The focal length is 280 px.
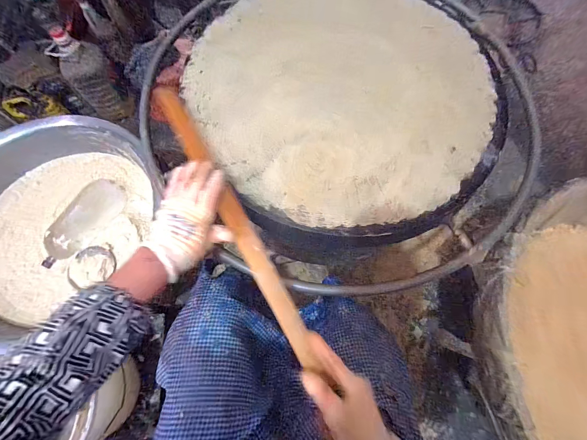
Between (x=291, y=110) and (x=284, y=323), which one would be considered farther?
(x=291, y=110)

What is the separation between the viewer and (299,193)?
48.4 cm

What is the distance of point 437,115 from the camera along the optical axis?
1.811 ft

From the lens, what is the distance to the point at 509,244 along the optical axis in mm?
554

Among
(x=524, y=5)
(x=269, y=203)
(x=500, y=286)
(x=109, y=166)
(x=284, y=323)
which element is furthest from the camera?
(x=524, y=5)

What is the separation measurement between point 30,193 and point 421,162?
0.96 metres

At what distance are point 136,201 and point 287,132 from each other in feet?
1.58

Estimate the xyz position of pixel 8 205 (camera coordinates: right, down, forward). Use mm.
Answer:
(-738, -37, 734)

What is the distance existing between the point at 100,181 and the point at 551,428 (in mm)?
1205

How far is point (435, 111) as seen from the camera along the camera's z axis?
1.835 ft

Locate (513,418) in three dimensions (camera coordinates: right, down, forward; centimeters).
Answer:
(35.4, 32.0, 45.7)

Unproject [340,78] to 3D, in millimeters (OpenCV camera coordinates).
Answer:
(94, -285, 570)

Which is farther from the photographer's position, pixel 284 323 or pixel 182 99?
pixel 182 99

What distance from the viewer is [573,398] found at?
608mm

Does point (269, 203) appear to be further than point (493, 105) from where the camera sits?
No

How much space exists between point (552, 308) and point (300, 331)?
656 mm

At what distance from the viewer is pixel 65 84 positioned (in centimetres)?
101.7

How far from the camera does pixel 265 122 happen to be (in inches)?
21.11

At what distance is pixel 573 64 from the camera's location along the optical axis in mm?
951

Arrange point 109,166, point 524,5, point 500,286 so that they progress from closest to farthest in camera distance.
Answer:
point 500,286
point 109,166
point 524,5

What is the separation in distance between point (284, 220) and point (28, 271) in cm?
65.3

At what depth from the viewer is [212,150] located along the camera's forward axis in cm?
50.2

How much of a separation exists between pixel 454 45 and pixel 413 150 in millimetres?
306
